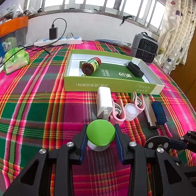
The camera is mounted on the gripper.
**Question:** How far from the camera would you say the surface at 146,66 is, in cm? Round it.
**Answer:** 26 cm

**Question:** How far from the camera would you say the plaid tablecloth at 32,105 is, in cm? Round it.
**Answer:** 14 cm

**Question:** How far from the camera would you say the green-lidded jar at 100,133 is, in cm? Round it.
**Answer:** 10 cm

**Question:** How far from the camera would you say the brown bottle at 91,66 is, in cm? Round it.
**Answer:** 19 cm

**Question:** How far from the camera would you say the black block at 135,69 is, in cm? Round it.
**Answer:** 25 cm

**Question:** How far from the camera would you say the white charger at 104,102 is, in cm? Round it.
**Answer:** 13 cm

